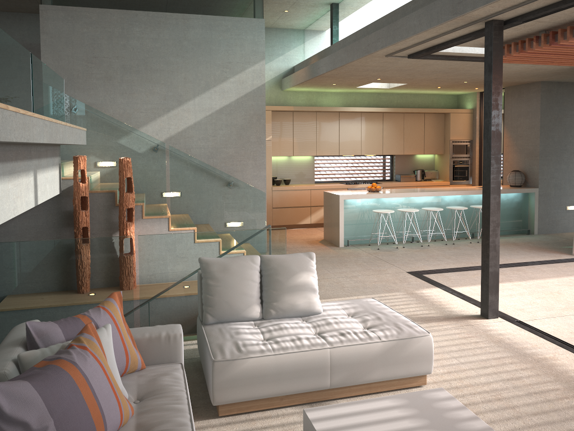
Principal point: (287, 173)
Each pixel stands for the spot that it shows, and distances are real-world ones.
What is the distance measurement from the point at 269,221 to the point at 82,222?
4.88 metres

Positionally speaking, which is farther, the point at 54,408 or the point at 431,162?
the point at 431,162

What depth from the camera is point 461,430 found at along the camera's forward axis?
102 inches

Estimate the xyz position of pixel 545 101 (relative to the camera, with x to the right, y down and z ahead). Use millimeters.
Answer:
(4971, -1393, 9518)

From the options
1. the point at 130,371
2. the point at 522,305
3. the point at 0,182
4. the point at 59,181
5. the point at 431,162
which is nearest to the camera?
the point at 130,371

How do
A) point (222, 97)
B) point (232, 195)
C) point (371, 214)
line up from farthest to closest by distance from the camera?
point (371, 214), point (222, 97), point (232, 195)

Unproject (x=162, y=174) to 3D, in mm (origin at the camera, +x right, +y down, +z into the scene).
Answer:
(-1605, 5, 6375)

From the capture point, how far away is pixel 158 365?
3055 mm

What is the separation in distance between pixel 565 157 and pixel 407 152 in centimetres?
314

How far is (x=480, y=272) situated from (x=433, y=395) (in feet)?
14.1

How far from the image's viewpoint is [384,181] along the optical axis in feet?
38.2

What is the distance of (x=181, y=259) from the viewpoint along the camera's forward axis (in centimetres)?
440

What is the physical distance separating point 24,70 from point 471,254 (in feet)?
22.1

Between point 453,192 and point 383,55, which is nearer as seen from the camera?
point 383,55

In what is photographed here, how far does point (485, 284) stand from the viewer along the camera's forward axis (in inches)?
196

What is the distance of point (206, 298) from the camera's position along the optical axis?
375 cm

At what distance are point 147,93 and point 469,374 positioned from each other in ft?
19.2

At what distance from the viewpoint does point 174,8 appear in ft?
24.9

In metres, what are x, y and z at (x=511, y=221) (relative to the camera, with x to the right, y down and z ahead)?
(4.37, 0.94, 9.65)

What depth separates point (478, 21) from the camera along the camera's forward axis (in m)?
4.79

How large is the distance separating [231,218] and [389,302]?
237cm

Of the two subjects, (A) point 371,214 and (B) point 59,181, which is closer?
(B) point 59,181

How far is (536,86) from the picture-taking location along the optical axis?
9.57m
